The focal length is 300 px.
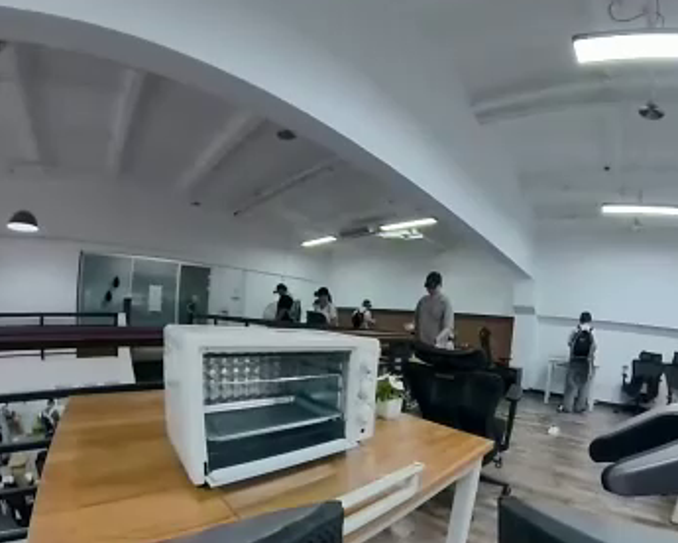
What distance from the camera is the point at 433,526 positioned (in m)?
1.119

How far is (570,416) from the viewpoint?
2.854 m

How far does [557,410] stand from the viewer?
122.94 inches

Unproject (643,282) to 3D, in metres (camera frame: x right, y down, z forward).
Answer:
(4.517, -0.161, 3.092)

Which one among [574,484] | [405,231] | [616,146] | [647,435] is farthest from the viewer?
[405,231]

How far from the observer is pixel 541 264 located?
171.88 inches

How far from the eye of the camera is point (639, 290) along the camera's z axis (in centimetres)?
311.0

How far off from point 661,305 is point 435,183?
401.4cm

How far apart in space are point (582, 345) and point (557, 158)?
8.688 feet

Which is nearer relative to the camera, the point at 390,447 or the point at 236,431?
the point at 236,431

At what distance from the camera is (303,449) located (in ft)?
1.869

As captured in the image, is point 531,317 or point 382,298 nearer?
point 531,317

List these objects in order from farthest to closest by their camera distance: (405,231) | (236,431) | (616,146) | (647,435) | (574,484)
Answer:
1. (405,231)
2. (616,146)
3. (574,484)
4. (236,431)
5. (647,435)

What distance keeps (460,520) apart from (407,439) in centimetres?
32.9

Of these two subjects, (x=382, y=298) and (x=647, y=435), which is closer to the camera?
(x=647, y=435)

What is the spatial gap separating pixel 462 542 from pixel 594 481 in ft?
5.845

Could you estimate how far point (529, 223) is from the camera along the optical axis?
4.426 meters

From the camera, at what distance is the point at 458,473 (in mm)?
563

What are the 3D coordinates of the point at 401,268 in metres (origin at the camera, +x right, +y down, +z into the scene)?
(1.281, -0.087, 6.181)

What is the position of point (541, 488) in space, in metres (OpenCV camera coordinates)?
(1.334, 1.446, 1.334)

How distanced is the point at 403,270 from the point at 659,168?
15.563 feet

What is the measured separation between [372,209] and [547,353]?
414.8 centimetres

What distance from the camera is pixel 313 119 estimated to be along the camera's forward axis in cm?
176.5
